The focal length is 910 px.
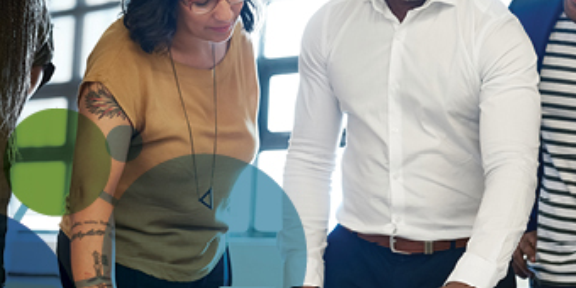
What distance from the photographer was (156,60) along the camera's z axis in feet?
5.65

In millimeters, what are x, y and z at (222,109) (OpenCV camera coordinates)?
(-124, -67, 1766)

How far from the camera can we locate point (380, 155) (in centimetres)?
165

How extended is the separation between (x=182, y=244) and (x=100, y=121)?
0.91 feet

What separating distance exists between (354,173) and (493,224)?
0.33m

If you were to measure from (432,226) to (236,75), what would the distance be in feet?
1.64

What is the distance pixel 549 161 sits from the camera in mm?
1649

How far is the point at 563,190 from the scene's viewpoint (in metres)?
1.63

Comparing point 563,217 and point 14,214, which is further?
point 14,214

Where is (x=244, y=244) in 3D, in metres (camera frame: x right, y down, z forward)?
(-0.20, 0.48, 4.39)

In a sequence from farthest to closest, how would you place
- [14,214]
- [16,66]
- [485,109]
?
[14,214] → [16,66] → [485,109]

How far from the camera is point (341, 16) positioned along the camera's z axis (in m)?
1.74

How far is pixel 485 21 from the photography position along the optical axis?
161cm

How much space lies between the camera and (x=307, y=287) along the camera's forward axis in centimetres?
161

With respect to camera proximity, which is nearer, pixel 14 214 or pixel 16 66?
pixel 16 66

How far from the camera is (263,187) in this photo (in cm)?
495

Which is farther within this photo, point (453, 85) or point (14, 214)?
point (14, 214)

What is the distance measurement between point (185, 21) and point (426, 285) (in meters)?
0.67

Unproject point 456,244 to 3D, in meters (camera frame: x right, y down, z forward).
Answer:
(0.30, 0.18, 1.60)

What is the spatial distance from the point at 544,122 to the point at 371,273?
43cm

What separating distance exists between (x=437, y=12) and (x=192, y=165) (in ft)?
1.76

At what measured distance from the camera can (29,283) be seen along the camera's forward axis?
498 cm

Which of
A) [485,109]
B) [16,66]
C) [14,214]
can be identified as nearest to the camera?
[485,109]
